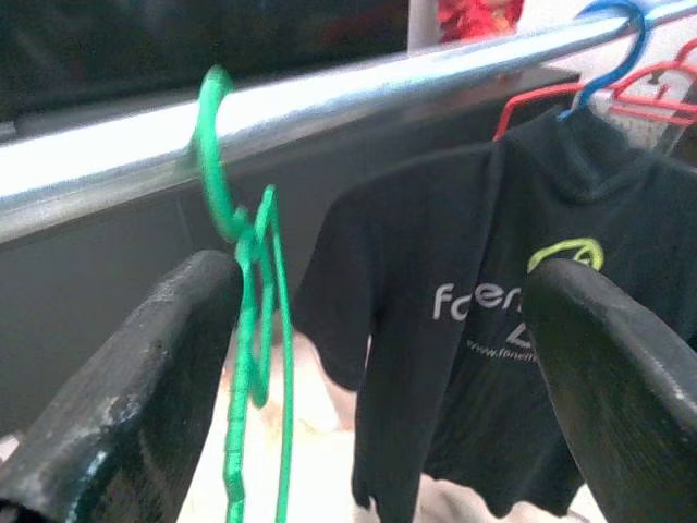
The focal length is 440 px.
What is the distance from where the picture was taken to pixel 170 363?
0.208 feet

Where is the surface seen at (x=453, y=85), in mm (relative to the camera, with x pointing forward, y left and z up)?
(228, -55, 90)

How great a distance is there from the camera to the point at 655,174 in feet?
1.077

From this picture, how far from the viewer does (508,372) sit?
0.491 m

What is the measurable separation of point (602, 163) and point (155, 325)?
34.9cm

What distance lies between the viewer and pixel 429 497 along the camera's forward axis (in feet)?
2.777

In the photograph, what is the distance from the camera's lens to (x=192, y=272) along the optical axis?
0.278 feet

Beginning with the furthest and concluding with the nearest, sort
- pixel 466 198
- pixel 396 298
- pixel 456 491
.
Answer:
pixel 456 491, pixel 396 298, pixel 466 198

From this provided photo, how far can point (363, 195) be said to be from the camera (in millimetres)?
384

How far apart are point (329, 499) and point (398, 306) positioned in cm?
57.5

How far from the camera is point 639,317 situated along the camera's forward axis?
7.2cm

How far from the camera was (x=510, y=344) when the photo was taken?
0.464 m

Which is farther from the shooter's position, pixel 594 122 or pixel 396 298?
pixel 396 298

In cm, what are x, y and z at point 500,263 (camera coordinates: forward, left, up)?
(39.5, -13.6, -0.3)

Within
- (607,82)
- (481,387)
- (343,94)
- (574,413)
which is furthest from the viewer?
(481,387)

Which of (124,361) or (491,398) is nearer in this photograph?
(124,361)

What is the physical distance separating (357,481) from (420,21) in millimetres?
1046

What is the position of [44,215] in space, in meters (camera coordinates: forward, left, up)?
(0.134, 0.093, 0.014)

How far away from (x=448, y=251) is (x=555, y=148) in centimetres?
11.8

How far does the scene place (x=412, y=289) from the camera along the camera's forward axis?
42.6cm

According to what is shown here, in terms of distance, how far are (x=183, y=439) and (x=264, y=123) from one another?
125mm

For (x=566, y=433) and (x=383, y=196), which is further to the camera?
(x=383, y=196)

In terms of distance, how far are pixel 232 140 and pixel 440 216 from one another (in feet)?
0.804
